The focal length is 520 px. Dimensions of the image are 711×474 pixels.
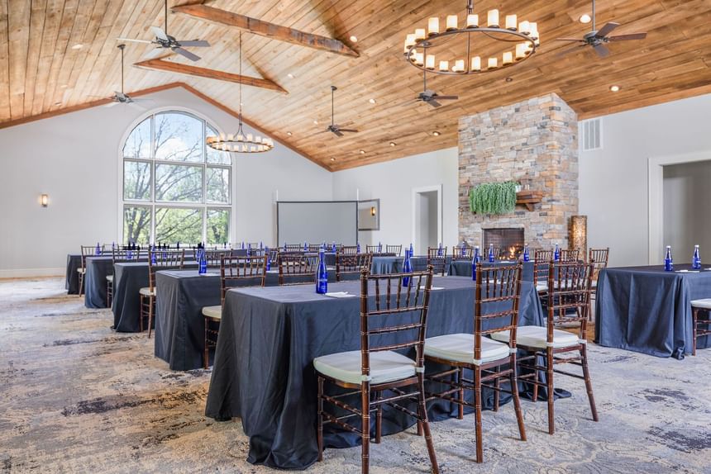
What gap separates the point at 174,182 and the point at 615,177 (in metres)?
10.7

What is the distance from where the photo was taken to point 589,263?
129 inches

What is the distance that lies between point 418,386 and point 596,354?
9.58ft

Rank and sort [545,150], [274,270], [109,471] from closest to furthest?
[109,471], [274,270], [545,150]

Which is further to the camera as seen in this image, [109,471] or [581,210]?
[581,210]

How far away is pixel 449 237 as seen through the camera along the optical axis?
39.5 feet

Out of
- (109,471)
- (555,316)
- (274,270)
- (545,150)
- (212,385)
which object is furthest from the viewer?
(545,150)

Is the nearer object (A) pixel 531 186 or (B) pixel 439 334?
(B) pixel 439 334

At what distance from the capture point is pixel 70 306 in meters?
7.38

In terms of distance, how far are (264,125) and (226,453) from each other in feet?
42.6

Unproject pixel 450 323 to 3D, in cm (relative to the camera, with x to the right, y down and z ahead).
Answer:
(58, 53, 318)

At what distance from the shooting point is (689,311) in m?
4.58

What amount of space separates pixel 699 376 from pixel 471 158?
7.02 meters

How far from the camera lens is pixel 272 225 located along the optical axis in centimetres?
1522

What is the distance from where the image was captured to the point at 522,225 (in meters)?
9.43

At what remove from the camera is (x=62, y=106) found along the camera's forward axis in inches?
469

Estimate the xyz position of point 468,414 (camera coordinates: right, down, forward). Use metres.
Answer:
(0.67, 1.06, 3.08)

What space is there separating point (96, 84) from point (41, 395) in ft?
30.3

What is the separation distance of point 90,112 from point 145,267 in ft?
29.3

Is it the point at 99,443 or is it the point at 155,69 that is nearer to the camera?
the point at 99,443

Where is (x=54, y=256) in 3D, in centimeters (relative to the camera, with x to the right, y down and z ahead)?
(-722, 47, 1241)

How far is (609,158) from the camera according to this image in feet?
29.7

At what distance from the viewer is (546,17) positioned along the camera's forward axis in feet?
22.9
